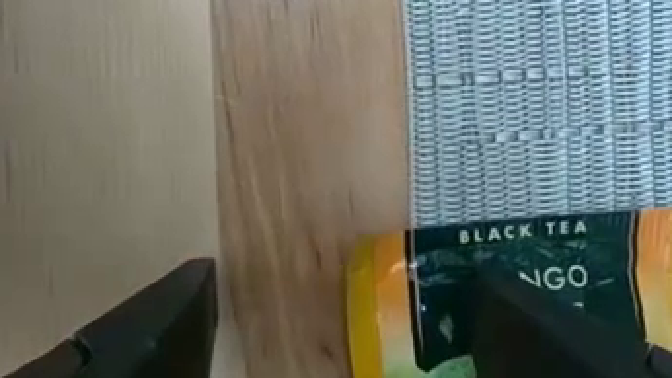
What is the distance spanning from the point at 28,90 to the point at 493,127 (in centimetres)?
7.8

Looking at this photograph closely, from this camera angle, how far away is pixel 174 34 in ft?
0.33

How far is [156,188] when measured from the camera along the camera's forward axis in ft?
0.34

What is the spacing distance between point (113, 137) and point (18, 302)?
0.03 m

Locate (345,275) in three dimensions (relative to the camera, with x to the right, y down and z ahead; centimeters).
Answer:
(0.1, 1.5, 10.9)

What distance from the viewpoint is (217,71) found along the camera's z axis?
103mm

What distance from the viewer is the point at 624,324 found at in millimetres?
111

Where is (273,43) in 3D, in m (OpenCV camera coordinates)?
(-0.011, -0.024, 0.104)

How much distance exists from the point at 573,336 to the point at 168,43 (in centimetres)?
7.3

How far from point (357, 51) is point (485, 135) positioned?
0.03 meters

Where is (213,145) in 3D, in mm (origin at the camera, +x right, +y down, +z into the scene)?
(-20, -7, 103)

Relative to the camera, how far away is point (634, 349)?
7.5 cm

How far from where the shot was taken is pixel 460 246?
10.6cm

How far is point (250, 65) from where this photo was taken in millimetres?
104

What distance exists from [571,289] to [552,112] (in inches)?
1.22

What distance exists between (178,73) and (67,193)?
0.087ft

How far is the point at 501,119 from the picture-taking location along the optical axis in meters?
0.11

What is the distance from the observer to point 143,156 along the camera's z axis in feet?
0.33
